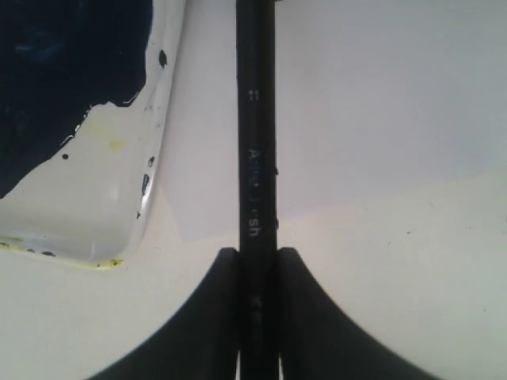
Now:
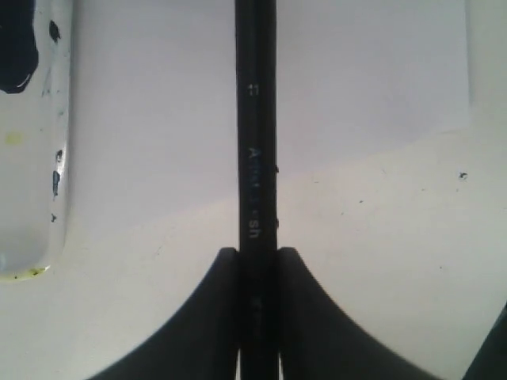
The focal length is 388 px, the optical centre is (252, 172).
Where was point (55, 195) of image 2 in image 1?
[143, 195]
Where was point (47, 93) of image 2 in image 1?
[149, 109]
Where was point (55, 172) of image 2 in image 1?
[145, 175]
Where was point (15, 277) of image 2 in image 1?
[98, 265]
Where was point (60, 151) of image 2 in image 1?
[153, 158]
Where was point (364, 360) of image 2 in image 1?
on the gripper
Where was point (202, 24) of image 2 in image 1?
[282, 60]
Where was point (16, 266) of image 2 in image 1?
[100, 255]
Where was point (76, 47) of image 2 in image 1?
[177, 73]
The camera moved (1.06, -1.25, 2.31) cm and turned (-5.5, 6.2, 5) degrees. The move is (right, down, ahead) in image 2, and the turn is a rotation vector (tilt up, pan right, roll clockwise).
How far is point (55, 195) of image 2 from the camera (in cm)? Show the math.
Same point in image 1: (143, 195)
Lens distortion: small
Without the rotation = (143, 195) rotated by (5.5, -6.2, -5) degrees = (97, 170)
Parallax in x = 97 − 55 = 42 px
Pixels from centre = 97 − 252 = -155 px
Depth = (focal length × move right − pixels from centre × move ahead) / parallax = (388 × 1.06 − (-155) × 2.31) / 42 = (411.28 − (-358.05)) / 42 = 769.33 / 42 = 18.3 cm
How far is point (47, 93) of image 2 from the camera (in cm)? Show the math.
Same point in image 1: (149, 109)
Lens distortion: small
Without the rotation = (149, 109) rotated by (5.5, -6.2, -5) degrees = (93, 79)
Parallax in x = 93 − 47 = 46 px
Pixels from centre = 93 − 252 = -159 px
Depth = (focal length × move right − pixels from centre × move ahead) / parallax = (388 × 1.06 − (-159) × 2.31) / 46 = (411.28 − (-367.29)) / 46 = 778.57 / 46 = 16.9 cm
